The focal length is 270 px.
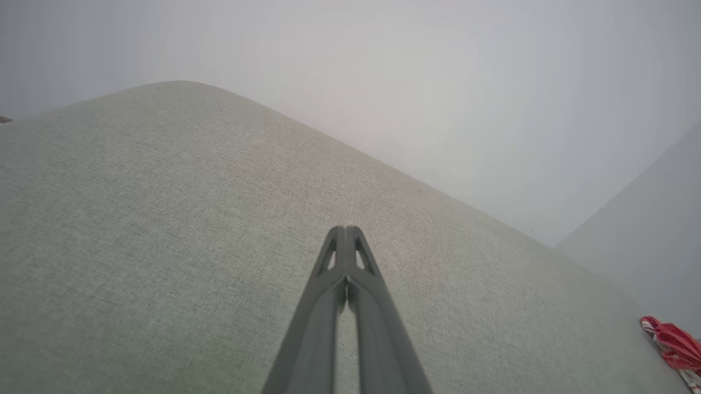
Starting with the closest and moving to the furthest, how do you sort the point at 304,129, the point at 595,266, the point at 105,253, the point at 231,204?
the point at 105,253 < the point at 231,204 < the point at 304,129 < the point at 595,266

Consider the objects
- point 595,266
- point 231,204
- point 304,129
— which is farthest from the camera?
point 595,266

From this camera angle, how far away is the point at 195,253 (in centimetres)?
19.9

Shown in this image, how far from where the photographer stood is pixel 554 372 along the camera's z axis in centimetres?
25.3

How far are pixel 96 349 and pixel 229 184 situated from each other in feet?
0.530

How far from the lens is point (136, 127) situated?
29.1cm

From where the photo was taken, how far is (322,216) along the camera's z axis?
0.285 metres

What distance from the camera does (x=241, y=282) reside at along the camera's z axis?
7.76 inches

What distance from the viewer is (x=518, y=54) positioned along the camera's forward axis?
0.537 m

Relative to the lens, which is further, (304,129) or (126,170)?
(304,129)

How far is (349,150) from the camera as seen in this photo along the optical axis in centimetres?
45.9

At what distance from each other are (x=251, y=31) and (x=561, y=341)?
0.743 metres

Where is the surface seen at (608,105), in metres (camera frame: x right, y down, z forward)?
(0.565, -0.180, 0.568)

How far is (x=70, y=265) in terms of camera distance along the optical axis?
160mm

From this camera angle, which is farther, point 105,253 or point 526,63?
point 526,63

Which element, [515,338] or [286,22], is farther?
[286,22]

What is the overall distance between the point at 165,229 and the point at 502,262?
15.30 inches

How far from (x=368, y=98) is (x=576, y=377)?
22.53 inches

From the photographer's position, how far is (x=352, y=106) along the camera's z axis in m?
0.636

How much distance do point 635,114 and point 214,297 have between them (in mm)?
857

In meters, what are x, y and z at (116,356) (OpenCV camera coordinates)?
(-0.128, 0.093, 0.140)

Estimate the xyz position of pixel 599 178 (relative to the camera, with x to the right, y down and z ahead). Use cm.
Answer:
(63.0, -2.3, 65.9)

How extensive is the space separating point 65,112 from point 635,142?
1.028m
